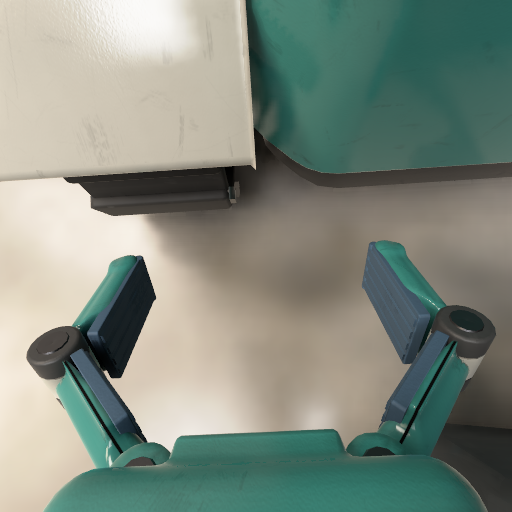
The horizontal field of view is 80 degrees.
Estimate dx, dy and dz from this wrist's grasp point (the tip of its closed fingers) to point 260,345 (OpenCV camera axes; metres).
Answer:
(0.003, 0.054, 0.066)

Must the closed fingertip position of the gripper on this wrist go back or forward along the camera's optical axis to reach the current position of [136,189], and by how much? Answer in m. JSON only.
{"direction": "forward", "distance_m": 0.022}

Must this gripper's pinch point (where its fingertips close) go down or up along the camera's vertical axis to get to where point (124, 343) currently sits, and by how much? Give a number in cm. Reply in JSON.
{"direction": "down", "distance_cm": 2.6}

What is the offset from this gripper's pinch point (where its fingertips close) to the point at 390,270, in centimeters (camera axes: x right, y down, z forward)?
(4.9, -0.1, -2.5)

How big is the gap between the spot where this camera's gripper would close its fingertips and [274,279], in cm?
7.7

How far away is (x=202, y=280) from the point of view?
0.214 meters

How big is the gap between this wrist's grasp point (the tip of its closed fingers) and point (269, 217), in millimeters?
93

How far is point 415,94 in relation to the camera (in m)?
0.093

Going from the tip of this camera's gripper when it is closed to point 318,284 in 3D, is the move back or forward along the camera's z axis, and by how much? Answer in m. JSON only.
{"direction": "forward", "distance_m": 0.074}

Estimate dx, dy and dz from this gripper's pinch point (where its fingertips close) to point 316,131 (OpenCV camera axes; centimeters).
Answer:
(2.3, -5.4, -2.2)

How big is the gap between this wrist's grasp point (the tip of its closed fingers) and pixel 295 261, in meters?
0.083

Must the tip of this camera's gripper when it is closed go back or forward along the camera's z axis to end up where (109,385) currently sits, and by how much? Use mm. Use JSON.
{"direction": "back", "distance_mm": 56}

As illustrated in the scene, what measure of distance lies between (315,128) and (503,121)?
6.7cm

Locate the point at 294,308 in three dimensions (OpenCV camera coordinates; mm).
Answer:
(26, 36, 207)

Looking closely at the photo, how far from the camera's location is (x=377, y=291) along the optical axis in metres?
0.121

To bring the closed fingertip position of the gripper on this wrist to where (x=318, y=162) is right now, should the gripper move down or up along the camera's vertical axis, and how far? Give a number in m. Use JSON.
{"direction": "up", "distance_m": 0.048}

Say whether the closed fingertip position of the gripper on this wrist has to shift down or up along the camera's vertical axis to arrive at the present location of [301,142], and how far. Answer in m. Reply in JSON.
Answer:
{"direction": "up", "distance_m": 0.054}

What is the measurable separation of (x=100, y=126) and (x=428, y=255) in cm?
21.0

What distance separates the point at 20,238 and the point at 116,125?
179 mm

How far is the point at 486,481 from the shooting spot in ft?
0.398
